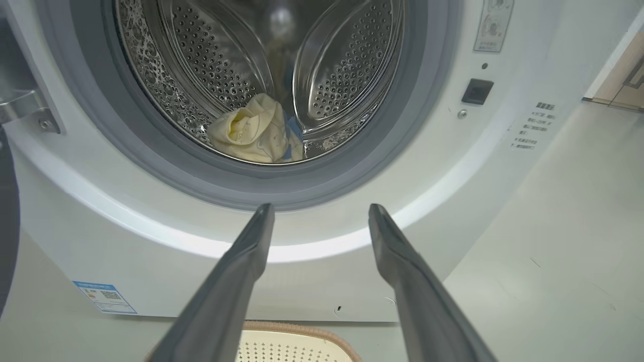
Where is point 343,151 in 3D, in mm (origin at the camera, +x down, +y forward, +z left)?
(-27, 293, -26)

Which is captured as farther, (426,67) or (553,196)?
(553,196)

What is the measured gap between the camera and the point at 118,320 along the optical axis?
0.429 metres

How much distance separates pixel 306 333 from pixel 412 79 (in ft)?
1.106

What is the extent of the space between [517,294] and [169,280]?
29.56 inches

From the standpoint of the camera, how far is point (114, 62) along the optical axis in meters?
0.236

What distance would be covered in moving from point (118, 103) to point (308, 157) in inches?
8.08

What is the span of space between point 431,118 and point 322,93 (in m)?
0.380

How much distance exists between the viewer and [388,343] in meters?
0.466

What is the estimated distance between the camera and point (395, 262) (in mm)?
79

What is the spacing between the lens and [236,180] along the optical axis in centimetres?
29.4

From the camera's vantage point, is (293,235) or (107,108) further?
(293,235)

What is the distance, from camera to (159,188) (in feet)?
0.878

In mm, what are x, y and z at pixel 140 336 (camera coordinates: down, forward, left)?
(286, 418, 319)

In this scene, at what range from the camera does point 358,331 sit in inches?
18.80

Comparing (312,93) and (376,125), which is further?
(312,93)

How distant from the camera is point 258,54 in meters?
0.516
